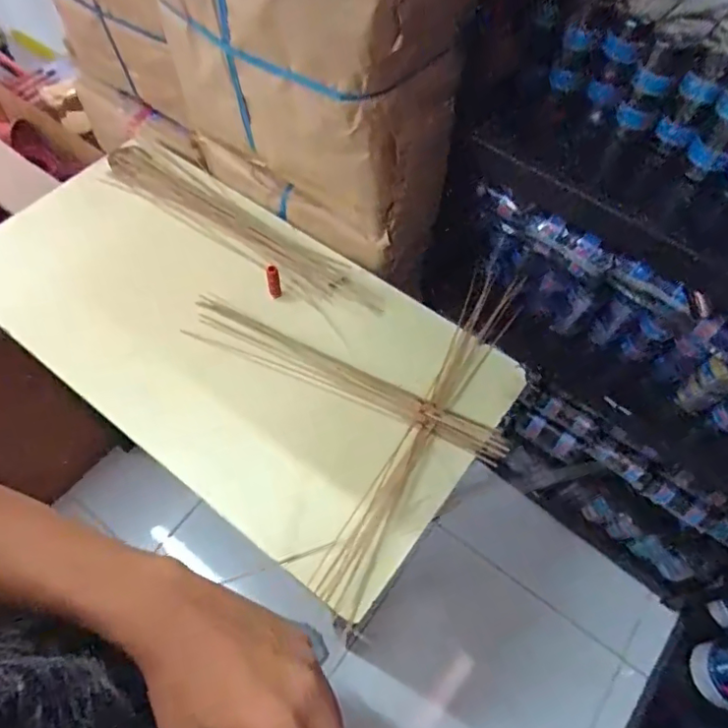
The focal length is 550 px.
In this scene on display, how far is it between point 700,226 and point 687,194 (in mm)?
47

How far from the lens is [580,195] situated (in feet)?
2.511

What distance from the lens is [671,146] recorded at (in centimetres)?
68.3

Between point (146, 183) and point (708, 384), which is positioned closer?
point (708, 384)

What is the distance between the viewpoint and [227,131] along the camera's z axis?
2.665ft

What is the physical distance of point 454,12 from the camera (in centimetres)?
55.9

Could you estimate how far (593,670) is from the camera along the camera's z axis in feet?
4.082

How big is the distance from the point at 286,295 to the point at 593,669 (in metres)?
1.105

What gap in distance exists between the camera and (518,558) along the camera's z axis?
1.408 m

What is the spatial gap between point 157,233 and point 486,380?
58.5cm

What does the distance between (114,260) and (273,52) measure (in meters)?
0.453

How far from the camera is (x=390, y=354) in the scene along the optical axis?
815mm

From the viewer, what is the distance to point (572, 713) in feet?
4.010

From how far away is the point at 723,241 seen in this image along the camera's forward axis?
0.697 m

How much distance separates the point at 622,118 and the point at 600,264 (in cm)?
19.5

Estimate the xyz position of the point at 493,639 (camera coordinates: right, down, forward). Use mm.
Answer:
(319, 681, 1355)

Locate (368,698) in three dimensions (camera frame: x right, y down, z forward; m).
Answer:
(0.010, 0.731, 1.197)

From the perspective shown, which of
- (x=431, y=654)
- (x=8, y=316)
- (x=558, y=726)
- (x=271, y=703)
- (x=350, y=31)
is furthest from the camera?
(x=431, y=654)

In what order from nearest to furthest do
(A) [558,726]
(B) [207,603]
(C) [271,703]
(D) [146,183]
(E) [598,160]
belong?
(C) [271,703], (B) [207,603], (E) [598,160], (D) [146,183], (A) [558,726]

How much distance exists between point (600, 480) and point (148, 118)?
118.4 cm

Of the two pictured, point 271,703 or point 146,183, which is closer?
point 271,703

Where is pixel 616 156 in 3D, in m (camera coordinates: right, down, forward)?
(0.334, -0.274, 0.726)

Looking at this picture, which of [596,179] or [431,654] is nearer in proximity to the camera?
[596,179]
